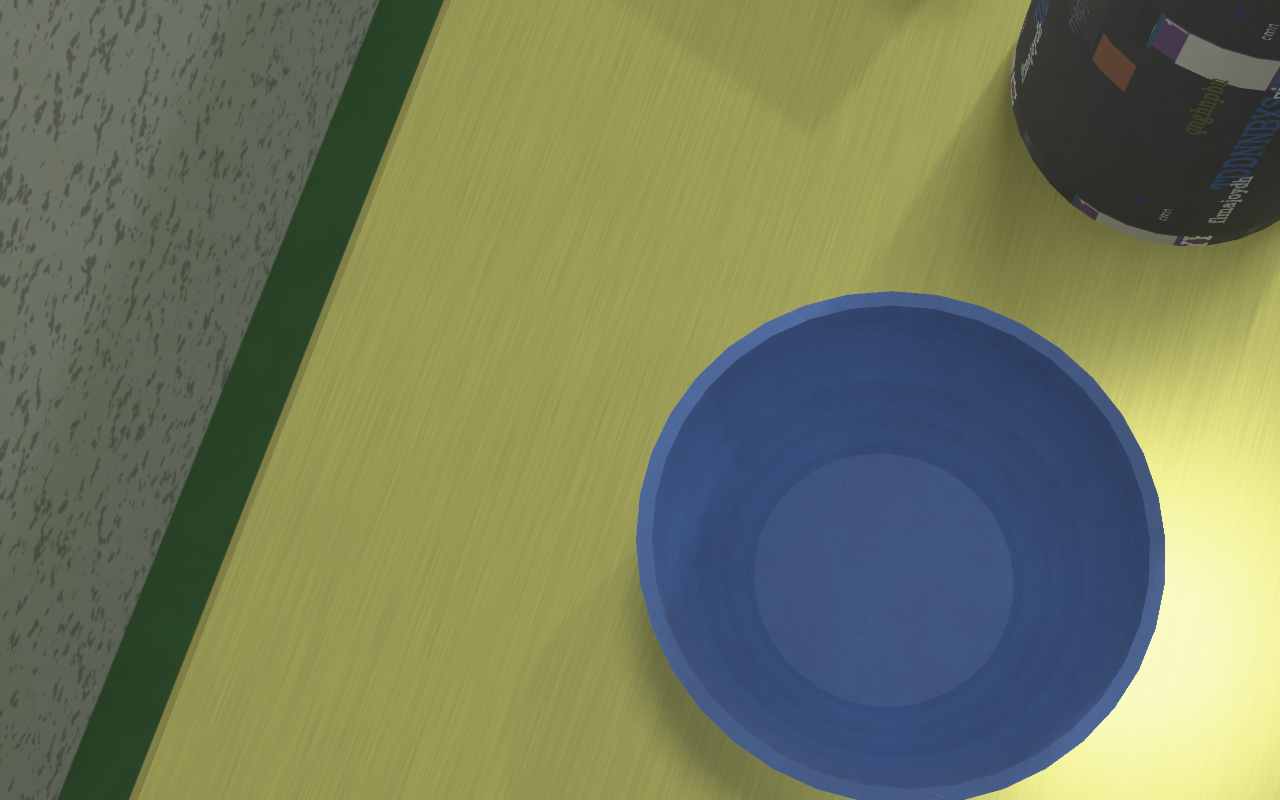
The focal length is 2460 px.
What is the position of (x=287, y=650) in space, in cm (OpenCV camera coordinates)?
(-7.0, 5.0, 49.0)

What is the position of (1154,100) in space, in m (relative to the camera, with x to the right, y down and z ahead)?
(0.096, -0.056, 0.458)

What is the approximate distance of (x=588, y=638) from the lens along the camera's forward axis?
49.2 cm

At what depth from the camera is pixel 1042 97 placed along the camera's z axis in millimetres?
498

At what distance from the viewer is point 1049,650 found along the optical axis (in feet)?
1.575

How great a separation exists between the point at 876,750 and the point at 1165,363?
0.348 ft

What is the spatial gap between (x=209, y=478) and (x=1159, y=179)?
32.77 inches

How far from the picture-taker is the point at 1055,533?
48.8 cm

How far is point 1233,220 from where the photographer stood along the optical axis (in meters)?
0.501

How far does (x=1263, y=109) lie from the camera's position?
0.449 m

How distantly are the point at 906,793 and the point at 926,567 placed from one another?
59 mm

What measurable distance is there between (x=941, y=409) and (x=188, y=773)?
166 mm

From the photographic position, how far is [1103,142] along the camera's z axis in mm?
485

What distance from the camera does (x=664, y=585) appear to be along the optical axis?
466mm

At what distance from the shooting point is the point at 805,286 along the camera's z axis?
515 mm

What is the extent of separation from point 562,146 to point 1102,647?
156mm

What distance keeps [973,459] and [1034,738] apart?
0.063 metres

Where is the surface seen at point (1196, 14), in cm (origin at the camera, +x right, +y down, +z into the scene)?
(9.6, -6.7, 42.5)
